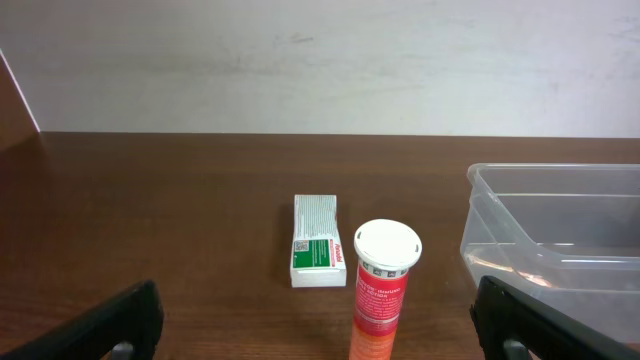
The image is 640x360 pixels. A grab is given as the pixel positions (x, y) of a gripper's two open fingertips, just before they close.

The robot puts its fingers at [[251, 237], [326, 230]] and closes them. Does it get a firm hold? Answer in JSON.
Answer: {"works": false, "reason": "finger_hits_object"}

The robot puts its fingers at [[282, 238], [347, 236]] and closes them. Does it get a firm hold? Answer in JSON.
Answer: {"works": true}

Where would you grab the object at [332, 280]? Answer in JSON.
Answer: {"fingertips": [[284, 243], [346, 241]]}

